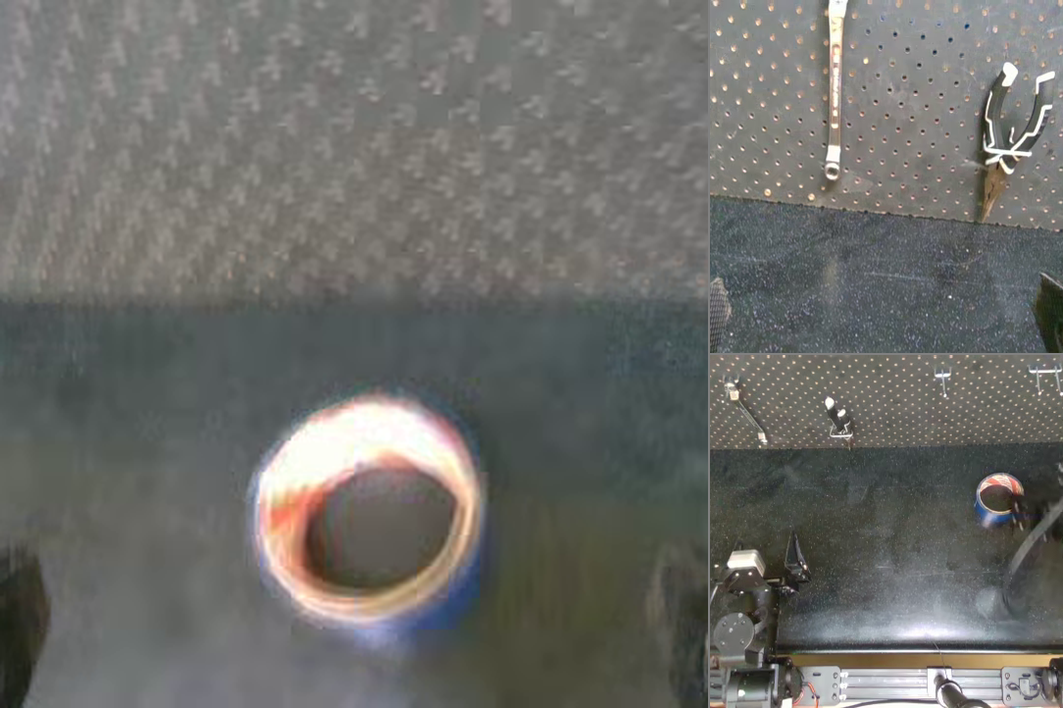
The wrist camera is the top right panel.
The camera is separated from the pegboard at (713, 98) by 33 centimeters.
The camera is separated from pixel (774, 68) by 31 centimeters.
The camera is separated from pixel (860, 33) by 30 centimeters.
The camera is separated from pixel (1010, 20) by 29 centimeters.
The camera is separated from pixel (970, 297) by 29 centimeters.
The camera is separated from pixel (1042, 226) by 38 centimeters.
